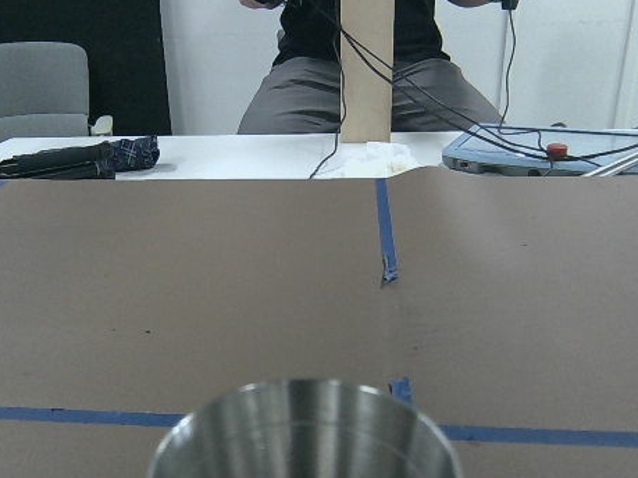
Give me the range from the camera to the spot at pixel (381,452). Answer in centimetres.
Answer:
11.7 centimetres
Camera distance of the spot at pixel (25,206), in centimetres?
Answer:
60.3 centimetres
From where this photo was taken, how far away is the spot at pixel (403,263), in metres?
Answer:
0.463 metres
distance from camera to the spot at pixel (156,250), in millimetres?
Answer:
493 millimetres
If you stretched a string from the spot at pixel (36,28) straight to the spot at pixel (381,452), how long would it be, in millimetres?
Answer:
2516 millimetres
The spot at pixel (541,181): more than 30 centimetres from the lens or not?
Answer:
yep
